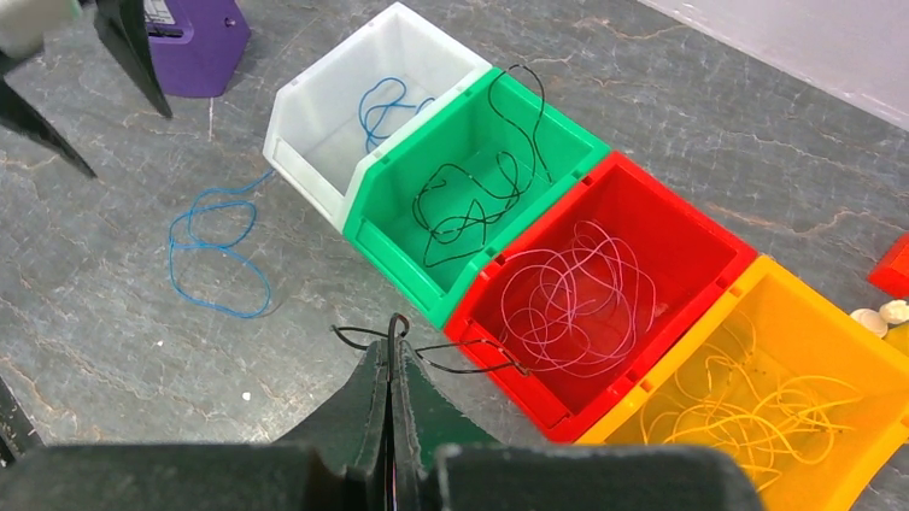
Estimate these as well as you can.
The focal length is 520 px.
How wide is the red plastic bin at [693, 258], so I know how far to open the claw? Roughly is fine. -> The width of the red plastic bin at [693, 258] is 12cm.
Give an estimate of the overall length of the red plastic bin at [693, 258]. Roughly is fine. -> Judging from the image, the red plastic bin at [693, 258] is about 18cm long.
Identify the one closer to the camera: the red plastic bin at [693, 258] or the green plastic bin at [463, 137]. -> Looking at the red plastic bin at [693, 258] and the green plastic bin at [463, 137], the camera sits closer to the red plastic bin.
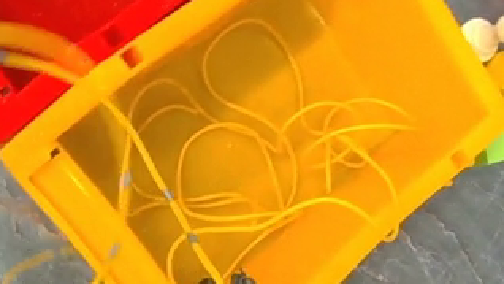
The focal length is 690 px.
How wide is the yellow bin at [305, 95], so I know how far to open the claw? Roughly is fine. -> The width of the yellow bin at [305, 95] is 12cm.
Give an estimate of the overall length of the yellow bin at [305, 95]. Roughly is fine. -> Judging from the image, the yellow bin at [305, 95] is about 18cm long.
